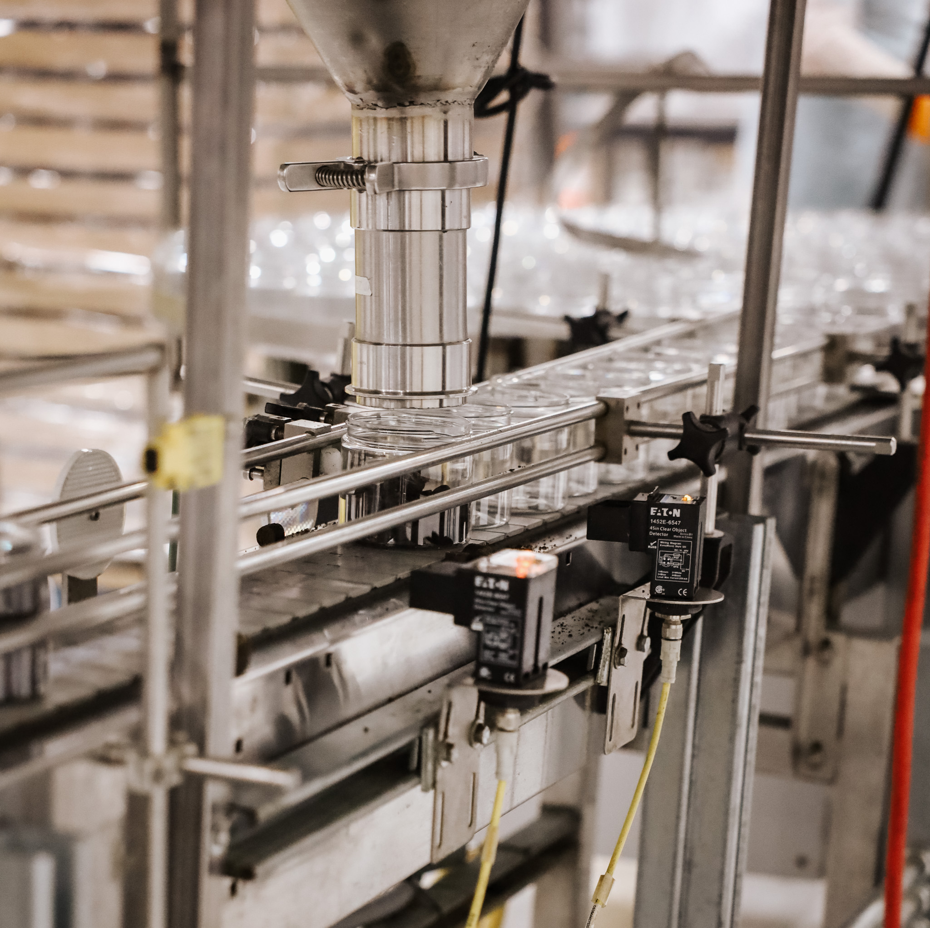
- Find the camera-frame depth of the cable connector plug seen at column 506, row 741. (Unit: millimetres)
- 1120 millimeters
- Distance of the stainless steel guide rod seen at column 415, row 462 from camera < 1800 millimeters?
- yes
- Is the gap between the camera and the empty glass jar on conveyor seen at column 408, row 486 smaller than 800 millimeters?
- no
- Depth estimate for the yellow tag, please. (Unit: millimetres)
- 934 millimeters
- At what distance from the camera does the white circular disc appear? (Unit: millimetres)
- 1198 millimeters
